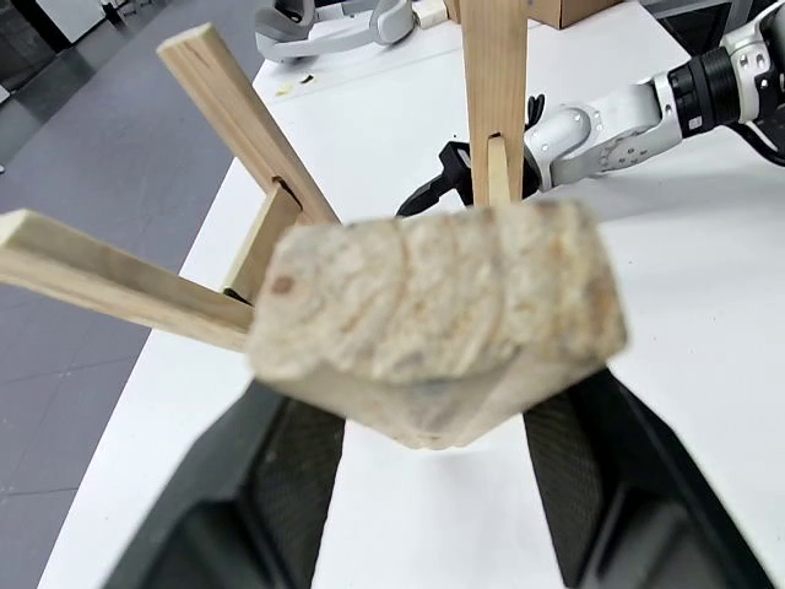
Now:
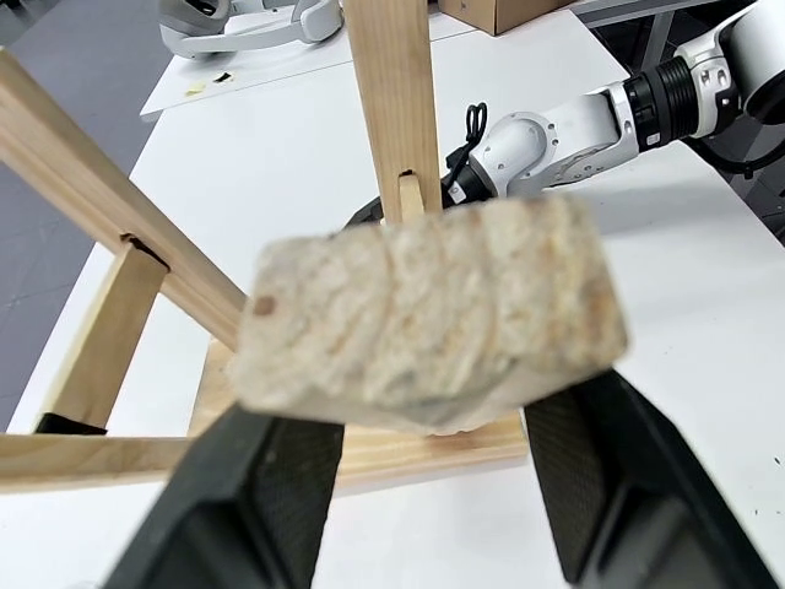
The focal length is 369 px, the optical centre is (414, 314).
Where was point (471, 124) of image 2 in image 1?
[531, 112]
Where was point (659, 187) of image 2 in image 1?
[712, 169]
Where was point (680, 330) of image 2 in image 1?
[719, 300]
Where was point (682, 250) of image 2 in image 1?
[730, 228]
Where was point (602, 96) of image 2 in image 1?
[648, 85]
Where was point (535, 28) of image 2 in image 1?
[599, 21]
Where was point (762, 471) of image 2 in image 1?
out of view
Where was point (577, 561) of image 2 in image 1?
on the gripper
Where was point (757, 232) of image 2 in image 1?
out of view
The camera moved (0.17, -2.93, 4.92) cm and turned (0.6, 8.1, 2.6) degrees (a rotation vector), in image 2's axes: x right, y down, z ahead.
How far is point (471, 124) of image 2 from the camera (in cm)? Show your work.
In image 1: (531, 112)
Lens distortion: small
Without the rotation = (531, 112) rotated by (-0.6, -8.1, -2.6) degrees = (467, 120)
Shift in x = 467 − 471 = -4 px, too small to triangulate
Depth ≈ 29.3 cm
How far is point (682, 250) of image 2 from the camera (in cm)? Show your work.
In image 1: (730, 228)
Lens distortion: small
Without the rotation = (730, 228) rotated by (-0.6, -8.1, -2.6) degrees = (645, 229)
Shift in x = 645 − 682 = -37 px
Pixels from centre = 645 − 414 = 231 px
Depth = (focal length × move right − pixels from centre × move ahead) ÷ shift = (369 × 0.17 − 231 × 4.92) ÷ (-37) = (62.73 − 1136.52) ÷ (-37) = -1073.79 ÷ (-37) = 29.0 cm
